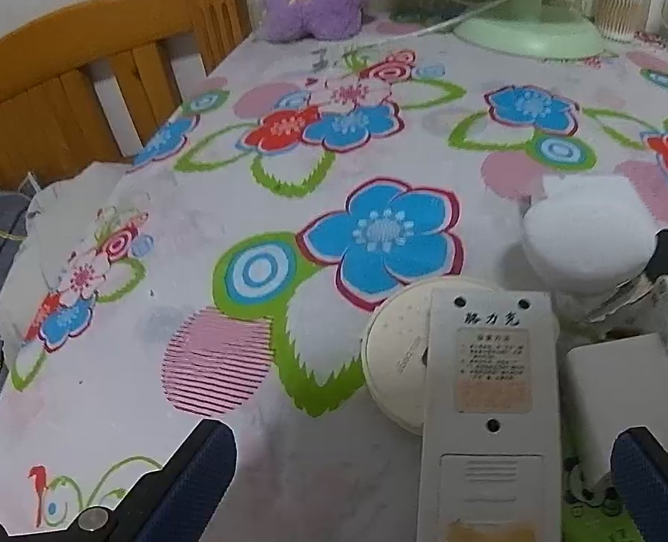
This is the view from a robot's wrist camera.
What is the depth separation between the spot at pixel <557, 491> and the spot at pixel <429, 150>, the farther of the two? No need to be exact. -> 17 cm, approximately.
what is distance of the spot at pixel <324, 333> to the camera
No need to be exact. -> Roughly 20 cm.
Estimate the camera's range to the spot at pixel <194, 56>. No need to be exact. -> Close to 60 cm.
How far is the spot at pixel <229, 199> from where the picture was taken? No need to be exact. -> Roughly 28 cm from the viewpoint.
